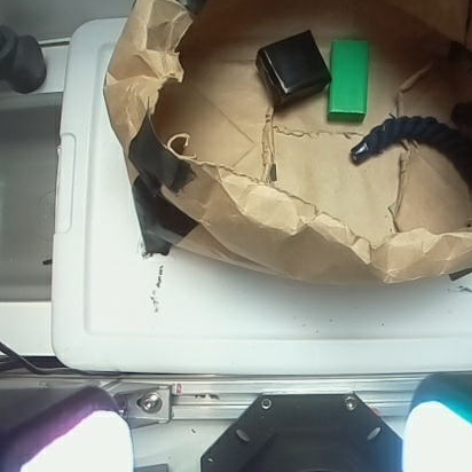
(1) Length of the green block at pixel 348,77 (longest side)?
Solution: Approx. 6.6 centimetres.
